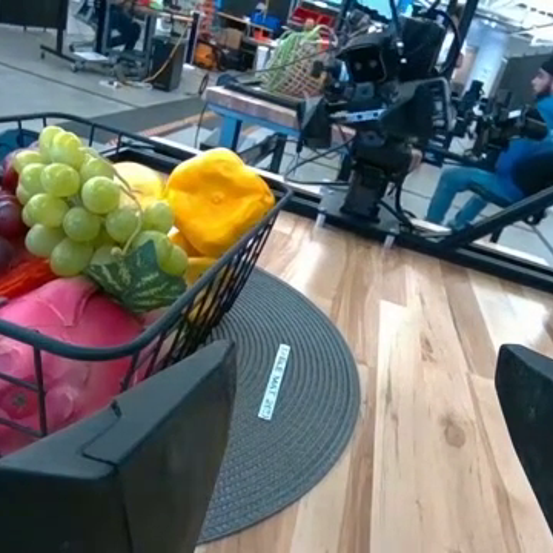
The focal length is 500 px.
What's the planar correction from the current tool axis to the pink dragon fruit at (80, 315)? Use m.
0.137 m to the left, 0.046 m down
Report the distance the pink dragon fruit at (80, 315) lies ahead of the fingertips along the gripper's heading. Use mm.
131 mm
